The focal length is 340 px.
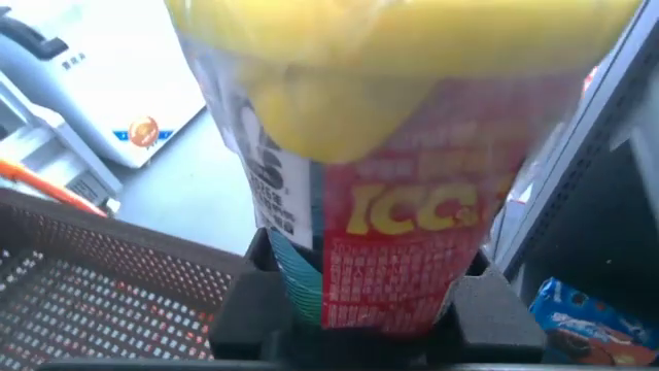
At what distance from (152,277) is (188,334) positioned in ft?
0.211

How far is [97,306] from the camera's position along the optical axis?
0.343m

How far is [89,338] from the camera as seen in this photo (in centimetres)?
32.7

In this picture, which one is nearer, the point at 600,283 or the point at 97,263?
the point at 97,263

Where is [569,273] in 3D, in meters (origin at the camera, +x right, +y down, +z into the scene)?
(0.382, 0.134, 0.537)

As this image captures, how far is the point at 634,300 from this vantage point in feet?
1.488

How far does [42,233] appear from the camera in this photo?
34.6cm

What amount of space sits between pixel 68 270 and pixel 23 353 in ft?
0.273

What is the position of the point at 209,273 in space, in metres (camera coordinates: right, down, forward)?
(-0.099, 0.069, 0.277)

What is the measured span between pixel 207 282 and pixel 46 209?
0.180 m

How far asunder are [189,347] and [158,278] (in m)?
0.072

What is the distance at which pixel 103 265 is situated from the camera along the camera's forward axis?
1.132 feet

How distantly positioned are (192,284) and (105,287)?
0.417 ft

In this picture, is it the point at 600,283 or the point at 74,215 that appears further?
the point at 600,283

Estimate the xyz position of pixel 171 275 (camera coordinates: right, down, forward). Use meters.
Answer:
(-0.144, 0.078, 0.304)

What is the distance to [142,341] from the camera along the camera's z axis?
321 millimetres

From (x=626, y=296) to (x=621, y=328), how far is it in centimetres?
6.4

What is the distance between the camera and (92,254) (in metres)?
0.336

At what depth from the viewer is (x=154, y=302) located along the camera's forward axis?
0.340 m

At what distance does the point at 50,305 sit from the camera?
350mm
